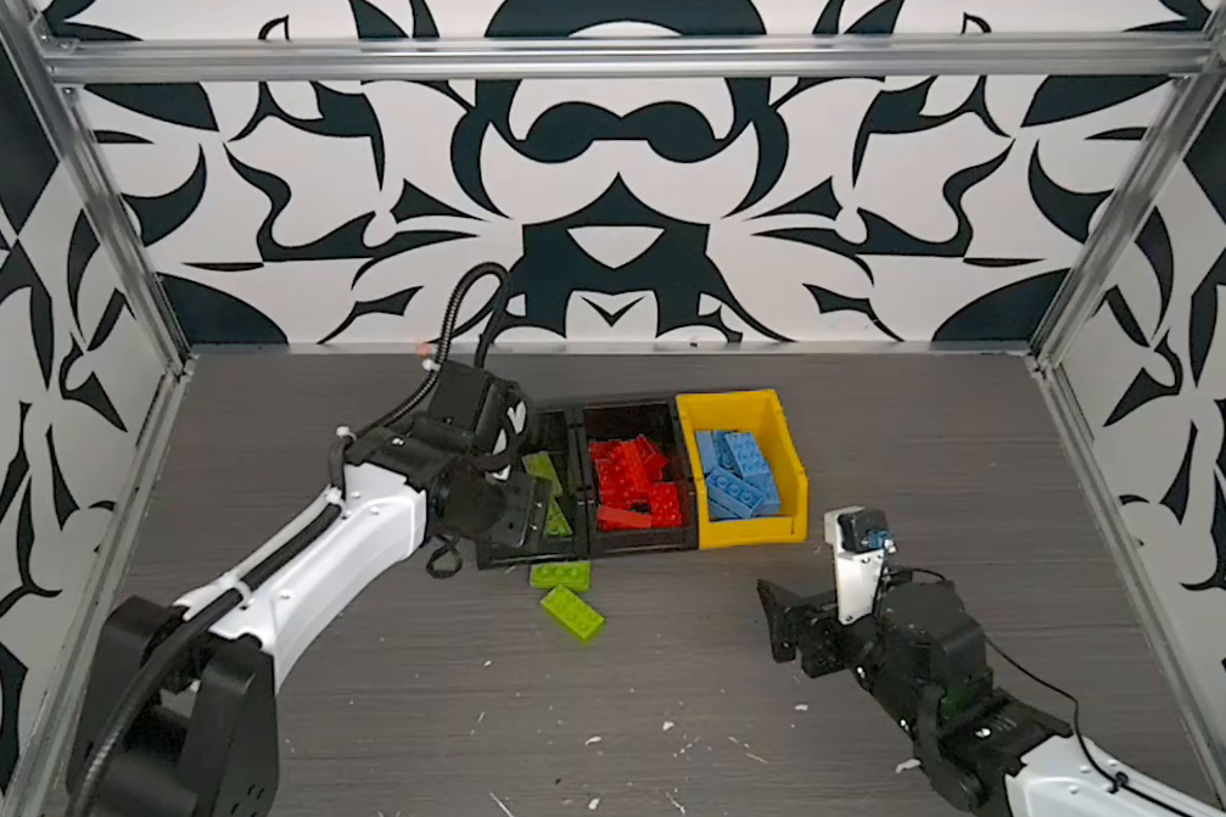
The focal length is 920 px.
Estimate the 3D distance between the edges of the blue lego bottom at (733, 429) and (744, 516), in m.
0.115
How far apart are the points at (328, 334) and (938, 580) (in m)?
0.886
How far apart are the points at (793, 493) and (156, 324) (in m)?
0.838
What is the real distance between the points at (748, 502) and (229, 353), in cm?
72.7
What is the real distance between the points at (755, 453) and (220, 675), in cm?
73.8
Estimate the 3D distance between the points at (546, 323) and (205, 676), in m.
0.878
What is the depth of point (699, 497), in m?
1.001
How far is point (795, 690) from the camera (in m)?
0.943
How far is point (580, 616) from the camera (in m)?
0.972
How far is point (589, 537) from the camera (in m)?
0.995
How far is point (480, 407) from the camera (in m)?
0.715
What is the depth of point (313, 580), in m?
0.535
